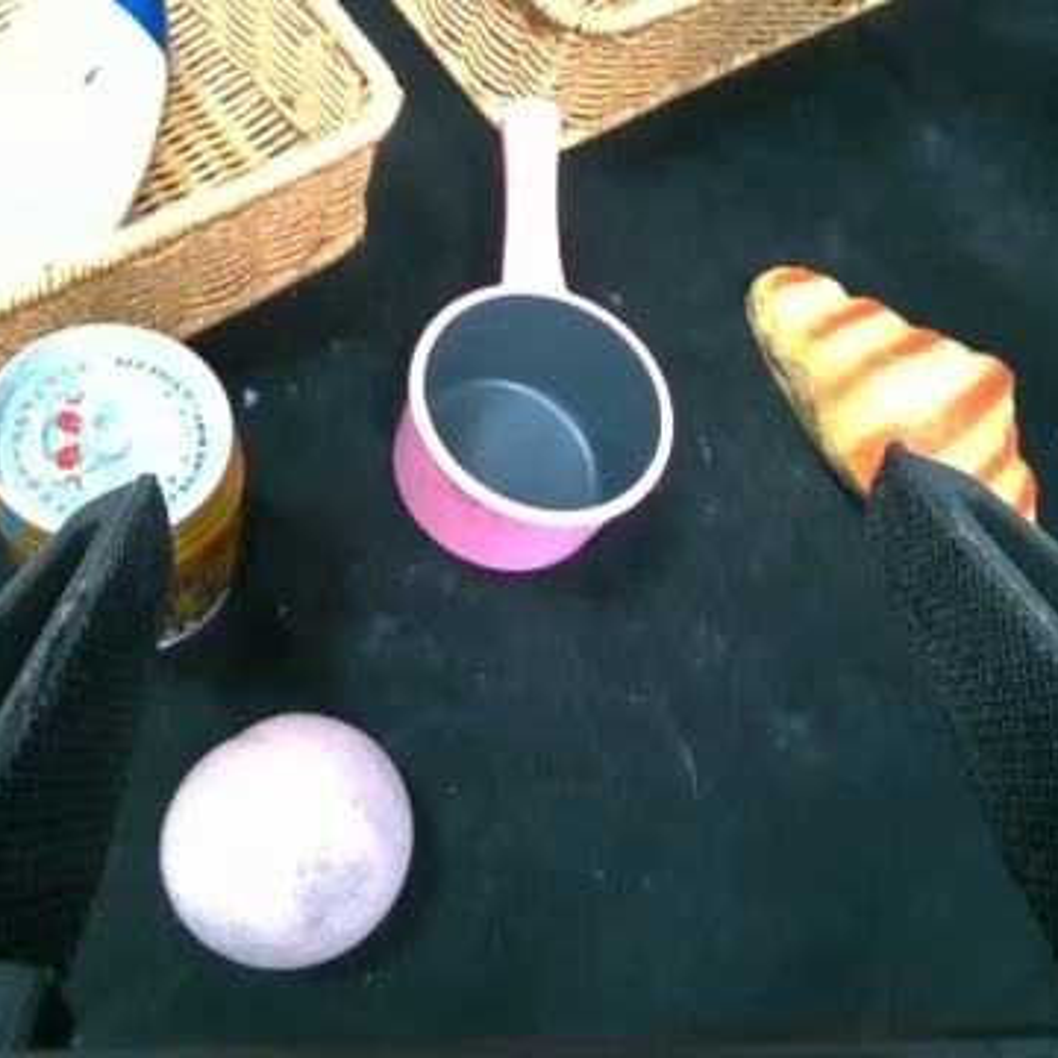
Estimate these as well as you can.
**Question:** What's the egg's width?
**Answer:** 67 millimetres.

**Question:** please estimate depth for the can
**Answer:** 237 millimetres.

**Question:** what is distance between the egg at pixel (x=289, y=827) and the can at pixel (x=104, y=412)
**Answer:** 115 millimetres.

